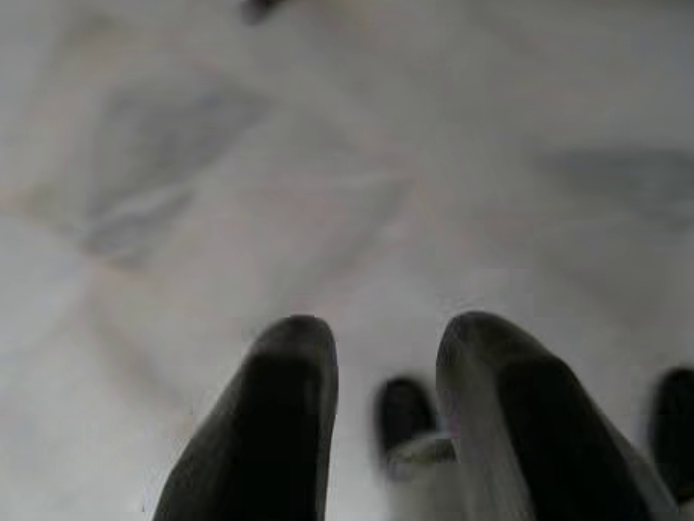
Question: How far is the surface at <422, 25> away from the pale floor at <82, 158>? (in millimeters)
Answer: About 441 millimeters.

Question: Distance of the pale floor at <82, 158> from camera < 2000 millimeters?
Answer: Yes.

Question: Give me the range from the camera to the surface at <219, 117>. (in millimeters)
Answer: About 741 millimeters.

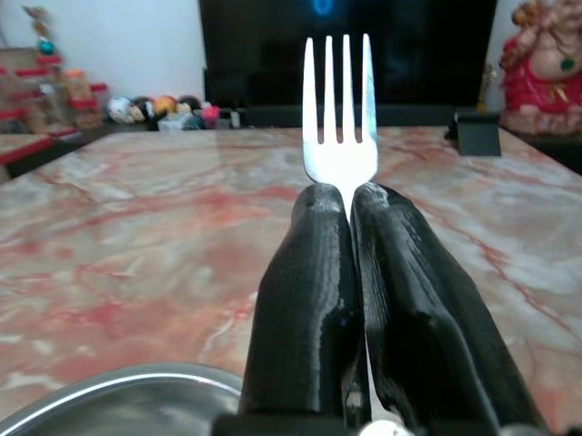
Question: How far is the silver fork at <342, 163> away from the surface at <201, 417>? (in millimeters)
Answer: About 139 millimeters.

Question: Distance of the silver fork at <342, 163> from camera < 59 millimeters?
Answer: No.

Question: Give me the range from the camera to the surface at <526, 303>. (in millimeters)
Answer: About 284 millimeters.

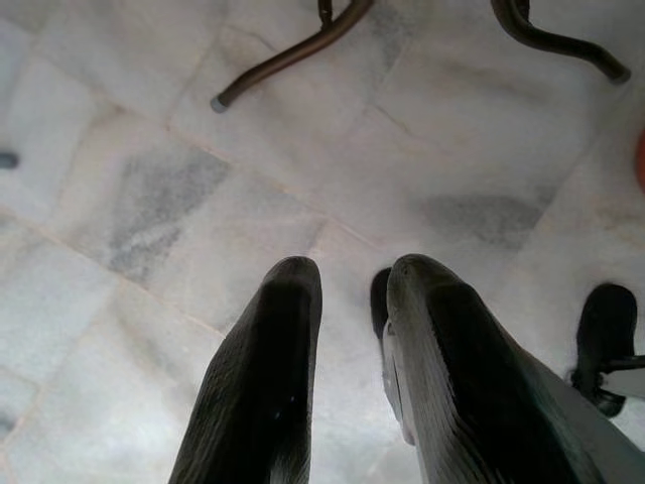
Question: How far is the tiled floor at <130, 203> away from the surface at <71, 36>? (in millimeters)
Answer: About 345 millimeters.

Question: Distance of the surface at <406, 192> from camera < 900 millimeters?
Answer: Yes.

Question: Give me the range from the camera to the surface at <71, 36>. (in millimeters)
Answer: About 746 millimeters.

